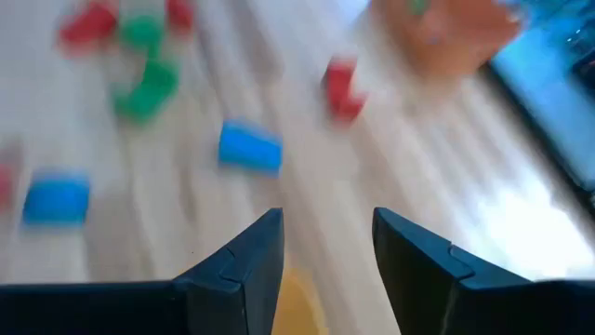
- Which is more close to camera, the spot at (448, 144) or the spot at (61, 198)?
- The spot at (61, 198).
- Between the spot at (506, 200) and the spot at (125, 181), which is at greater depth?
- The spot at (506, 200).
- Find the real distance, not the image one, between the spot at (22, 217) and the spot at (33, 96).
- 4.4 inches.
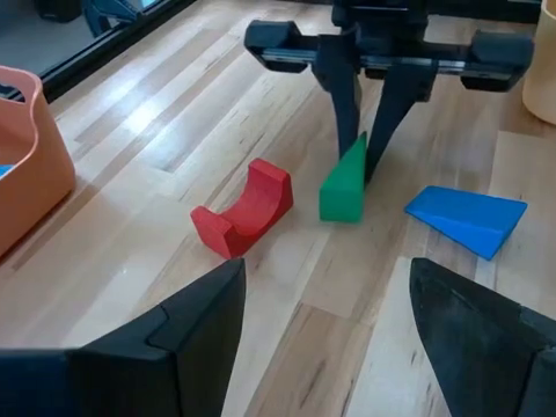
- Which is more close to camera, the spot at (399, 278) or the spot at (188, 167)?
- The spot at (399, 278).
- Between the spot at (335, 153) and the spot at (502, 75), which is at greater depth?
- The spot at (335, 153).
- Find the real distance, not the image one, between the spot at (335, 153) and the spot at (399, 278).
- 4.6 inches.
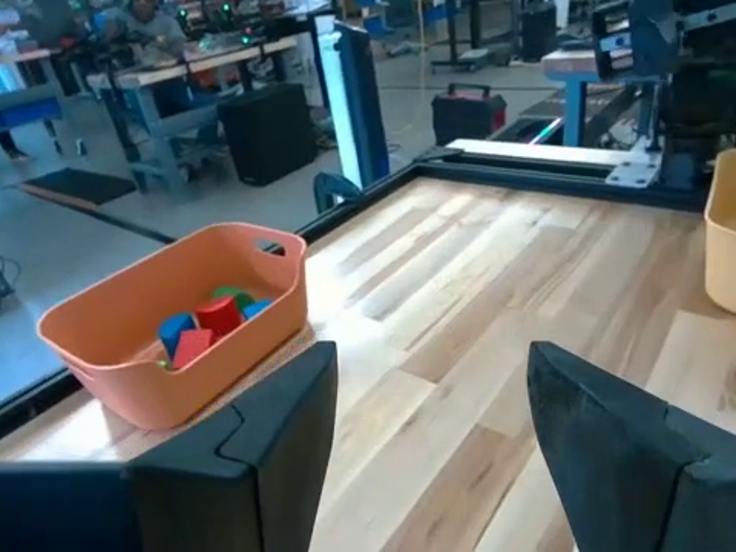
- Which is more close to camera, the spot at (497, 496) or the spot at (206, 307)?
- The spot at (497, 496).
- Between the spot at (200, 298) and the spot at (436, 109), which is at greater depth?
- The spot at (436, 109).
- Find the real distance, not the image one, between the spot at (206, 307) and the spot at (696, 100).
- 21.2 inches.
